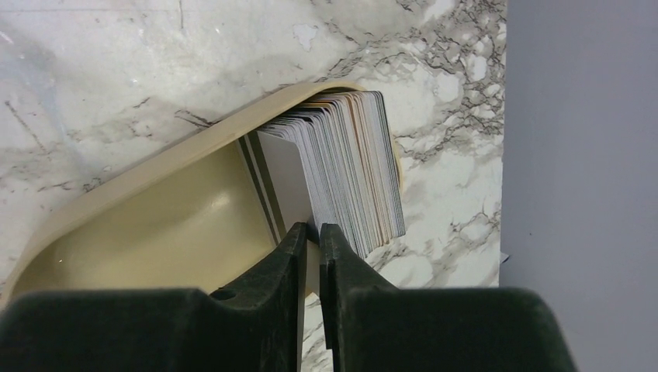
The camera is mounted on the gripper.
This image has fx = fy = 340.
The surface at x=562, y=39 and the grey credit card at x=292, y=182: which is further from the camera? the surface at x=562, y=39
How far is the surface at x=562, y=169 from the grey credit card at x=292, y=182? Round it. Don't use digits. thirty-four centimetres
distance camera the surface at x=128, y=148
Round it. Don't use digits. sixteen centimetres
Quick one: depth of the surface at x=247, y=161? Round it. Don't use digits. eighteen centimetres
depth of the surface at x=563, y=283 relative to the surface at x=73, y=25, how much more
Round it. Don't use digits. twenty-seven centimetres
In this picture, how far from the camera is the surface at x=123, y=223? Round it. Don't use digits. sixteen centimetres
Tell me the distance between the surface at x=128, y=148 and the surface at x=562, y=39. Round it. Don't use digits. thirty-six centimetres
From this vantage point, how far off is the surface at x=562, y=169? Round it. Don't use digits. thirty-five centimetres
